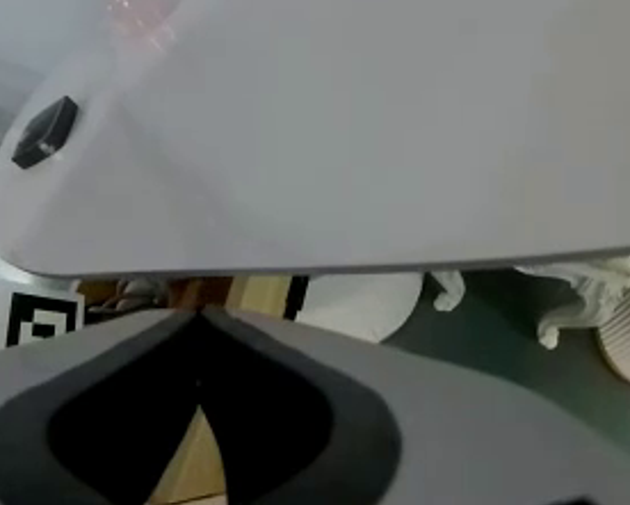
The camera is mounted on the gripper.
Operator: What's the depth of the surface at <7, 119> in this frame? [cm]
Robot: Estimated at 155.7 centimeters.
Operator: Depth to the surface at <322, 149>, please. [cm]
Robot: Approximately 14.9 centimeters.
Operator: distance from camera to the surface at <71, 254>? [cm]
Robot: Somewhere near 17.4 centimeters.
